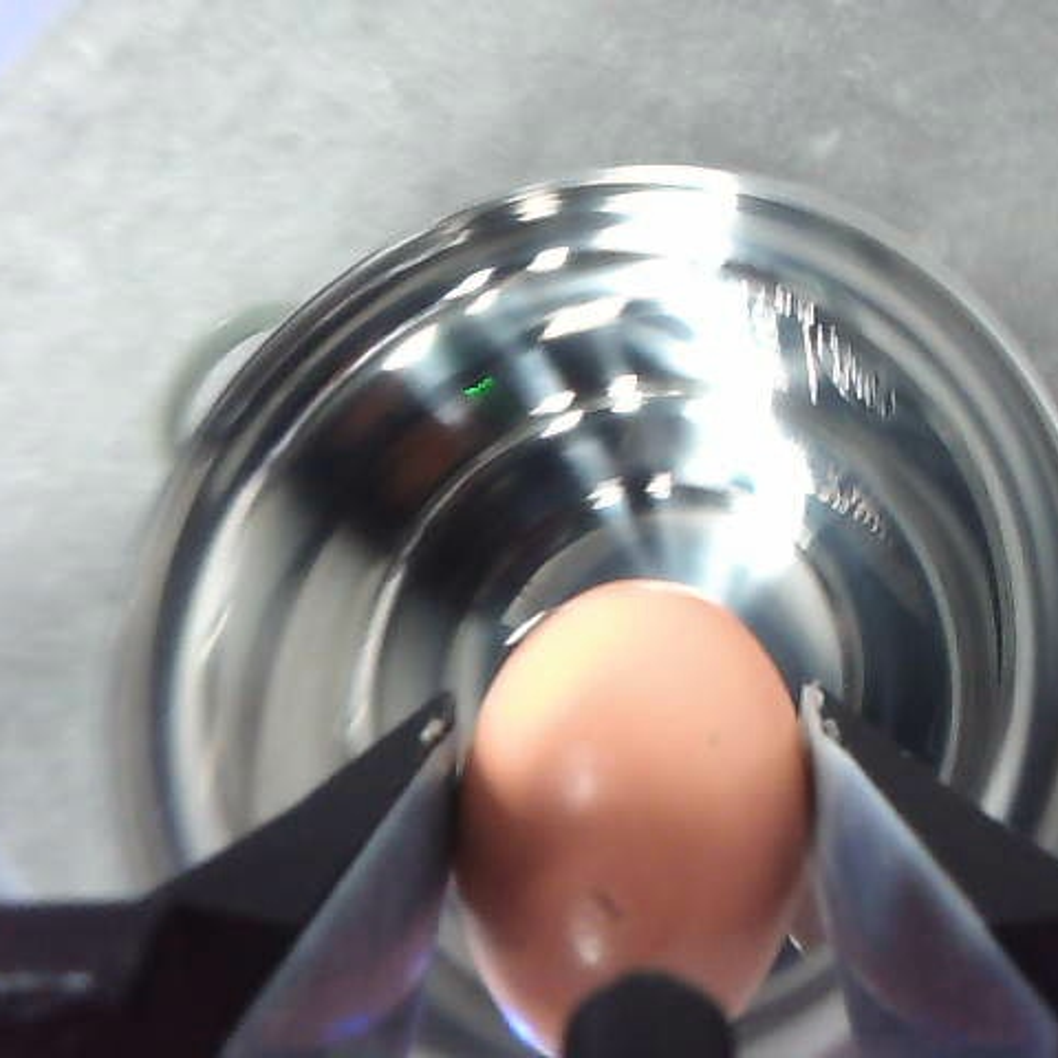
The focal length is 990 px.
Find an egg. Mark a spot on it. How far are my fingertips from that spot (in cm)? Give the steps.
Where the fingertips would meet: pixel (631, 717), depth ≈ 13.4 cm
Egg: pixel (638, 783), depth ≈ 10.4 cm
Forward = object depth − fingertip depth = 10.4 − 13.4 = -3.0 cm
Right of the fingertips ≈ 0.1 cm
Down from the fingertips ≈ 0.1 cm
Straight-line distance = √(forward² + right² + down²) = √((-3.0)² + 0.1² + 0.1²) = 3.0 cm
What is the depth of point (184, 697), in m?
0.258
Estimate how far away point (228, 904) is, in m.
0.079
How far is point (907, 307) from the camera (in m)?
0.249
